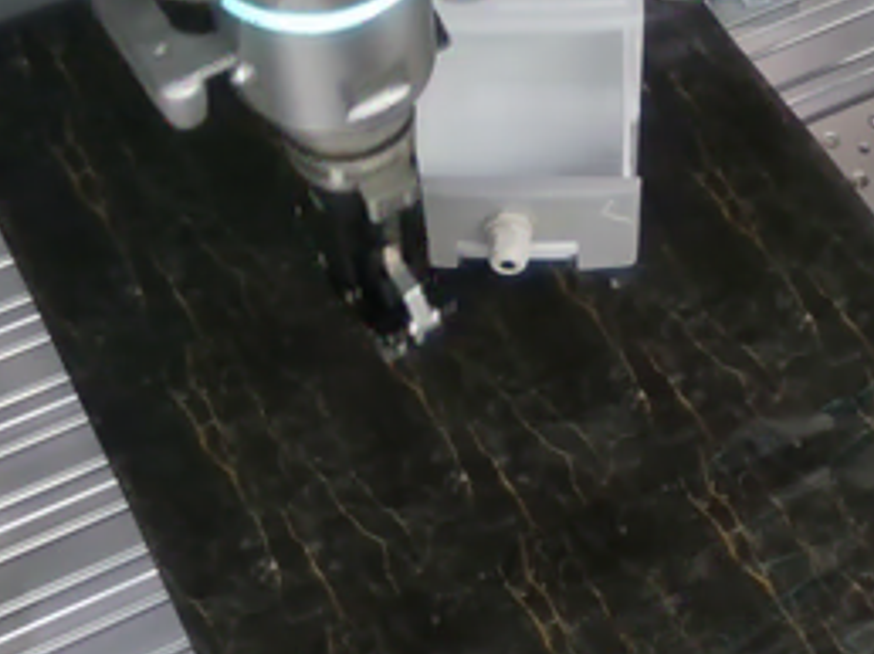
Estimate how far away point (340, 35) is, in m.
0.676
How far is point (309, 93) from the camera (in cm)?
70.2
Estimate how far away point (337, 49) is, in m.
0.681
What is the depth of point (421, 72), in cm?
73.2
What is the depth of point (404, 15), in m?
0.692
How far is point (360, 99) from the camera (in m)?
0.712
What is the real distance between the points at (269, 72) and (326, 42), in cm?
3.7
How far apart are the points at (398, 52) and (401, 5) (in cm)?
2.5
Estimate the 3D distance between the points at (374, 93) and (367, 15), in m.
0.044
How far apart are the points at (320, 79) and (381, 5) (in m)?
0.045
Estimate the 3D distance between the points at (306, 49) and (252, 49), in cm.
2.5
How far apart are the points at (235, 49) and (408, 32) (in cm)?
7.7
